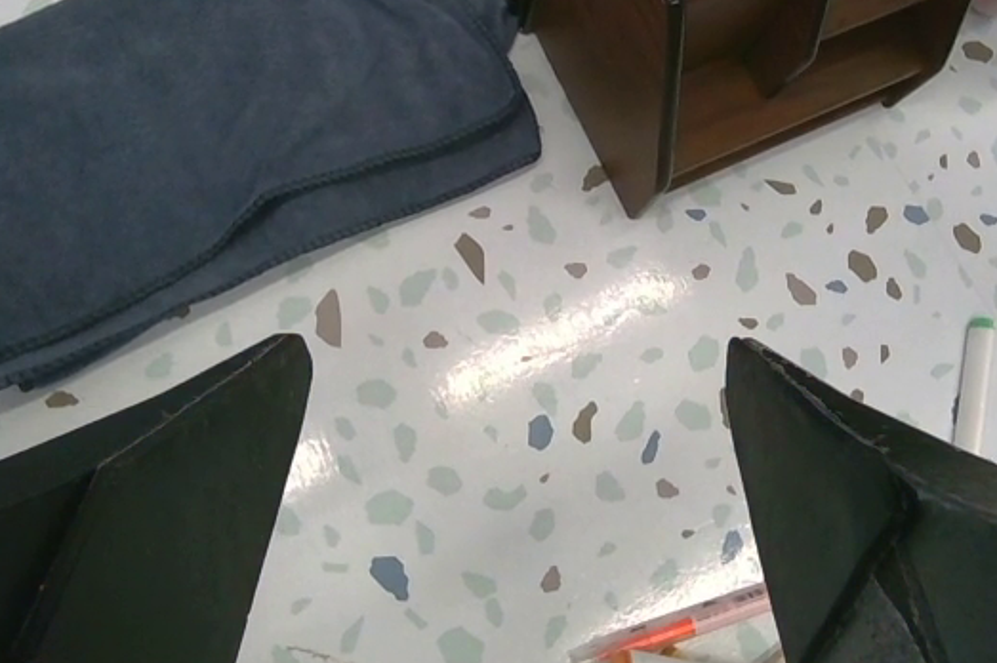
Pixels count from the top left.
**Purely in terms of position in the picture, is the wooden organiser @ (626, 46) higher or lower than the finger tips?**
higher

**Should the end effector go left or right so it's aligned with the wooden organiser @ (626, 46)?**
right

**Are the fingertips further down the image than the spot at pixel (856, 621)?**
no

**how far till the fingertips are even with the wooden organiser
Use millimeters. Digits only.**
191

